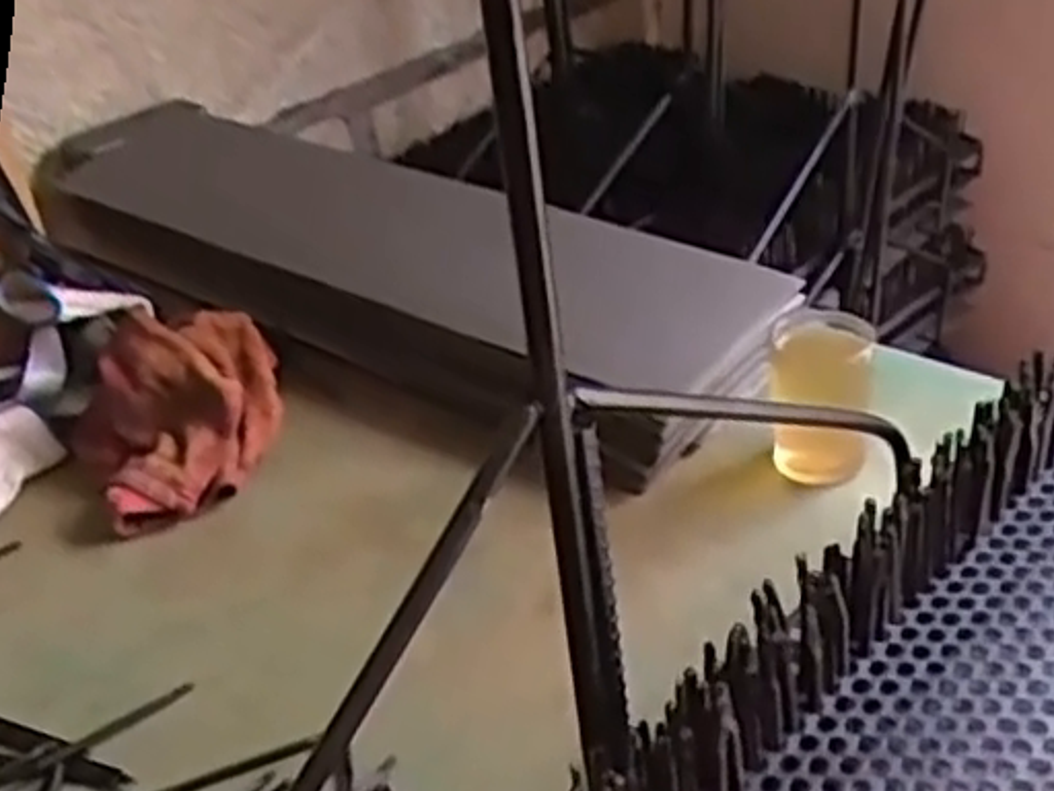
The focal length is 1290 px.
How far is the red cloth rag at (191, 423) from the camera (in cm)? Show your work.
Endpoints: (133, 312), (133, 535)
Real size ≈ 13.8 cm
Size in the image = 535 - 312 = 223 px
Distance = focal length · real size / size in the image = 1290 · 13.8 / 223 = 79.8 cm
